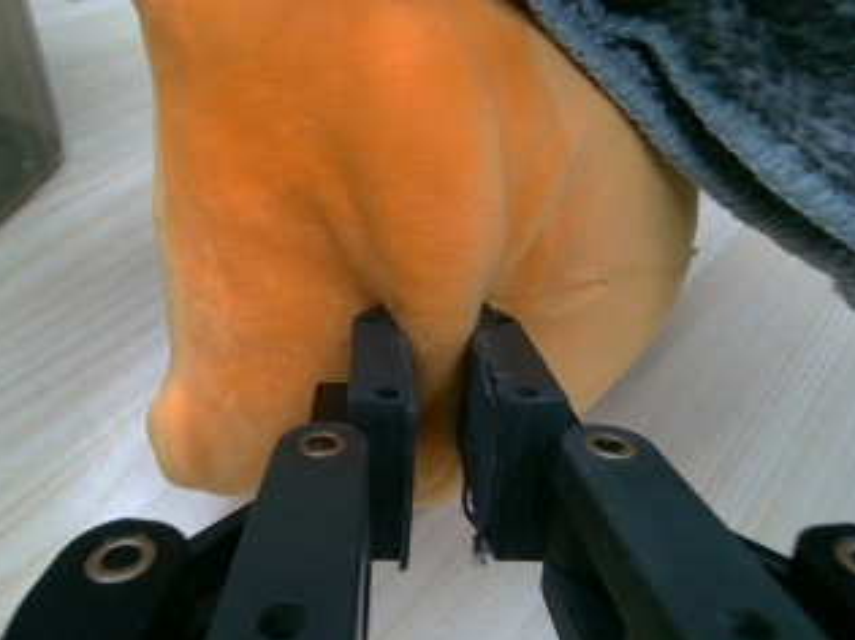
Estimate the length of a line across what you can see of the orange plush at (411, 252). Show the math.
Actual size ~ 10.8 cm
Edge pixels: (161, 252), (688, 252)
Size in the image = 688 - 161 = 527 px
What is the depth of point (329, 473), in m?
0.066
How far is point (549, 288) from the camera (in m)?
0.111
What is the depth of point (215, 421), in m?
0.107
